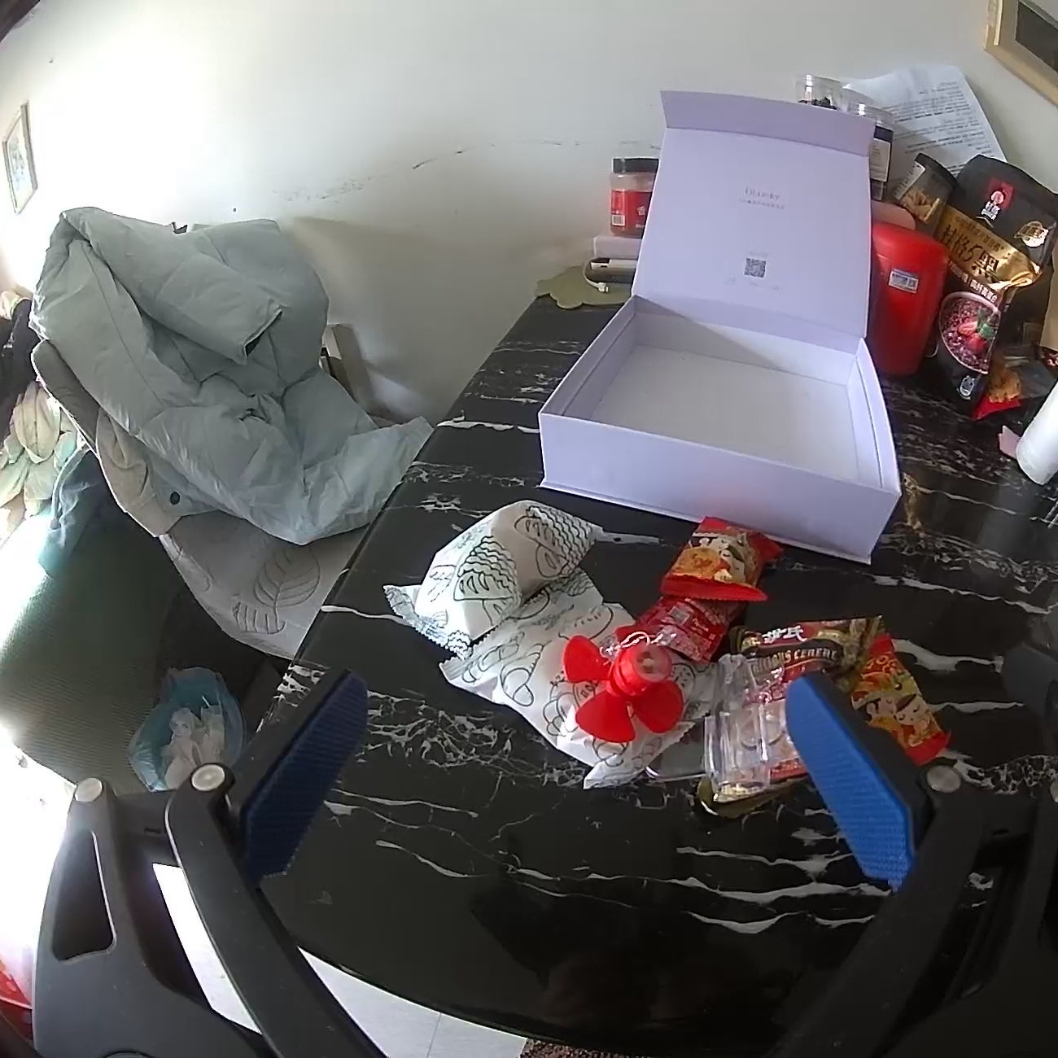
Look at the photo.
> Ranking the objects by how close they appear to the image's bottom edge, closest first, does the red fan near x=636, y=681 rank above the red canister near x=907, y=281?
yes
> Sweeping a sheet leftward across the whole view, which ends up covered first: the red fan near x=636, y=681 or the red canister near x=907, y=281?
the red canister
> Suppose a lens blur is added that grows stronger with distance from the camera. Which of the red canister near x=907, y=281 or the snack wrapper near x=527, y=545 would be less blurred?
the snack wrapper
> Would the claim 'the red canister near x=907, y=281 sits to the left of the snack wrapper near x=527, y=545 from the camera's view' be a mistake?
yes
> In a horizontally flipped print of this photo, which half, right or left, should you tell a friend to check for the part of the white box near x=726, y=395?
left
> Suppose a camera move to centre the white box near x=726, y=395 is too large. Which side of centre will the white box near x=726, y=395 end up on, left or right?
left
